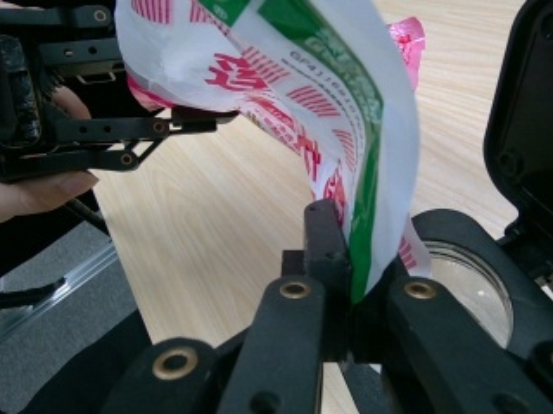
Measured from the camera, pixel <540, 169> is twelve centimetres away.
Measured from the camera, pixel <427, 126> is thirty centimetres away.
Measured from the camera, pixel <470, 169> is twenty-six centimetres away.
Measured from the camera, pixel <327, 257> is eight centimetres away.
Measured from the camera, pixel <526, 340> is eleven centimetres away.
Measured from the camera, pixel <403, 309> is seven centimetres away.
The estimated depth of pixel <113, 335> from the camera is forty centimetres.
